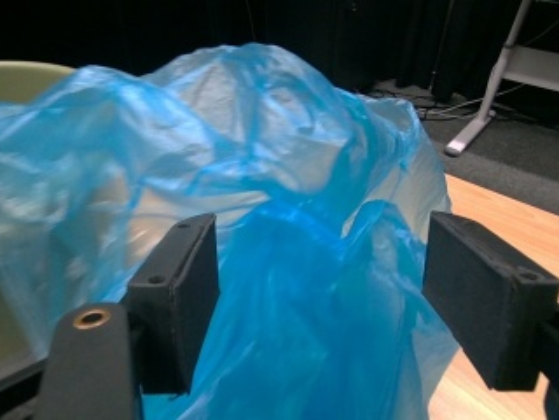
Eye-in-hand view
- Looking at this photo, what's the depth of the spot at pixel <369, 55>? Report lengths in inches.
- 76.8in
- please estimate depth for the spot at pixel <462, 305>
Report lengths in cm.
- 8.5cm
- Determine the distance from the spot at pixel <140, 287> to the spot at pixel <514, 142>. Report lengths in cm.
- 208.6cm
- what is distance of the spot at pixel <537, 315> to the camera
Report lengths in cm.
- 6.8cm
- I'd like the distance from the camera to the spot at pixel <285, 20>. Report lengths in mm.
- 1586mm
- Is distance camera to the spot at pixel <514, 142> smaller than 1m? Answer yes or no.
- no
